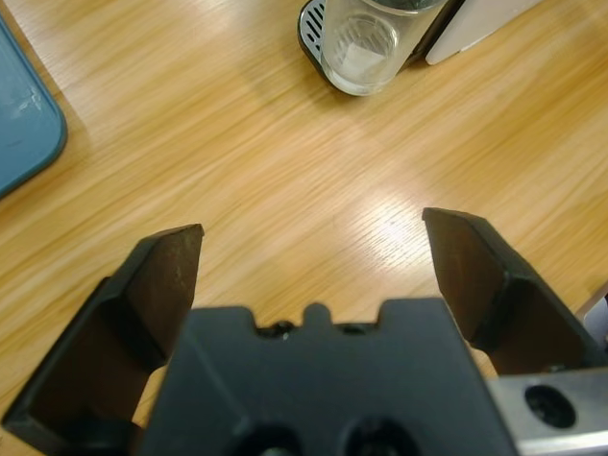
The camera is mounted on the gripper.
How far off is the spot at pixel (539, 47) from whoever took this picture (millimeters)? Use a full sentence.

Looking through the camera, the spot at pixel (539, 47) is about 288 millimetres away.

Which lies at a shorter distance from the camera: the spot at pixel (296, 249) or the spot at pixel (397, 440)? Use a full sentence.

Between the spot at pixel (296, 249) and the spot at pixel (397, 440), the one that comes first in depth is the spot at pixel (397, 440).

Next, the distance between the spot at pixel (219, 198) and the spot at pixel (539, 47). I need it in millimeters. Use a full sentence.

A string stretched from the spot at pixel (219, 198) to the spot at pixel (539, 47) would measure 350 millimetres.

